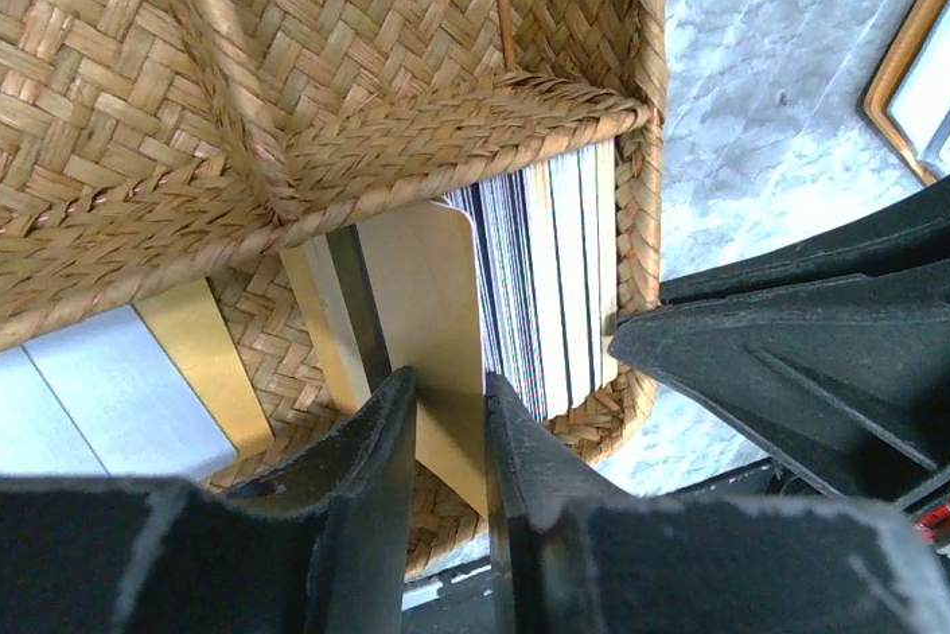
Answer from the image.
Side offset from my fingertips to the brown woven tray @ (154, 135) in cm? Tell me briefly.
It comes to 6.9 cm to the left.

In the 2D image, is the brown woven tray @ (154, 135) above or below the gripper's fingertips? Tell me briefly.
The brown woven tray @ (154, 135) appears above the gripper's fingertips in the 2D image.

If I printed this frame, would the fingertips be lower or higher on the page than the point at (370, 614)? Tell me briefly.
In the frame, the fingertips appear higher than the point at (370, 614).

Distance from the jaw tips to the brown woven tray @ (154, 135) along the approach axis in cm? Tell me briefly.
About 3.4 cm.

